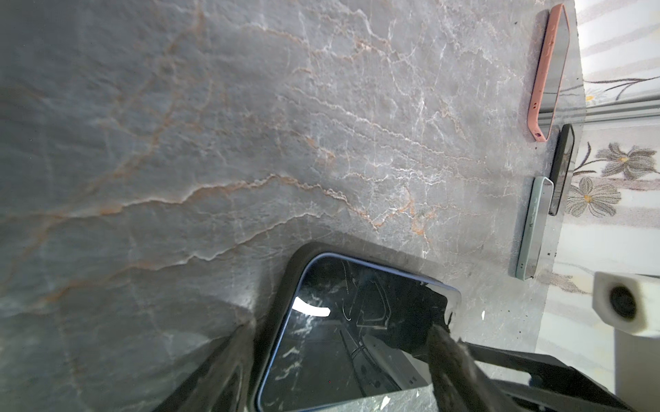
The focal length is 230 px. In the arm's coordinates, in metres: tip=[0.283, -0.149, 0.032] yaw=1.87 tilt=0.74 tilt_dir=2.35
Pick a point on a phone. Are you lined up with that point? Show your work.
Phone: at (558, 32)
Spot straight below the gripper: (313, 316)
Error right in the picture ~ 0.361 m
Error up in the picture ~ 0.220 m
Picture right, in the arm's axes = (cos(yaw), sin(yaw)) = (cos(1.87), sin(1.87)) = (-0.295, 0.956)
Picture up, in the arm's axes = (-sin(yaw), cos(yaw)) = (-0.956, -0.295)
Move = error right * picture right + error up * picture up = 0.361 * (-0.295, 0.956) + 0.220 * (-0.956, -0.295) = (-0.317, 0.280) m
Target = tip + move = (0.283, -0.149) + (-0.317, 0.280) = (-0.034, 0.131) m
Distance to move = sqrt((-0.317)**2 + 0.280**2) = 0.423 m
Lined up (within 0.02 m)? 0.423 >= 0.02, so no
